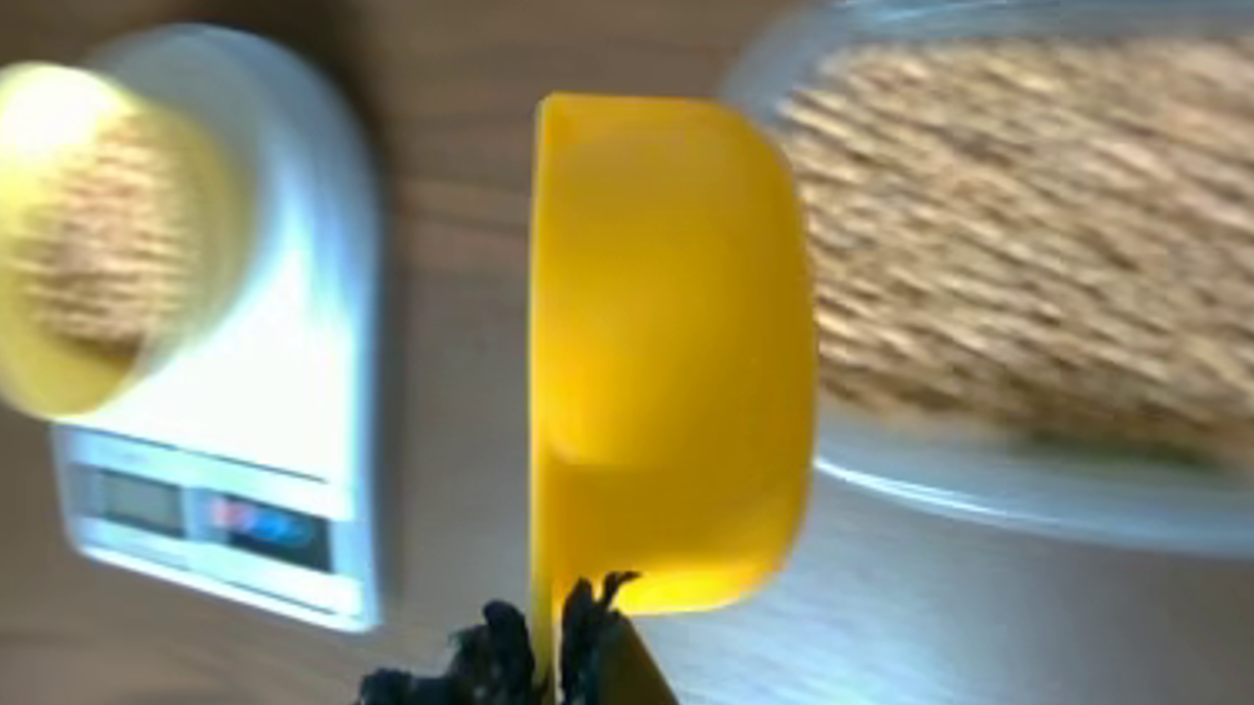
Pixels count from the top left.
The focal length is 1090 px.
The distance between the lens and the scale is 16.5 inches.
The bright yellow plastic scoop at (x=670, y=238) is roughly 1.2 inches across.
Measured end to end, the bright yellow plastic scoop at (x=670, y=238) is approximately 2.2 inches.
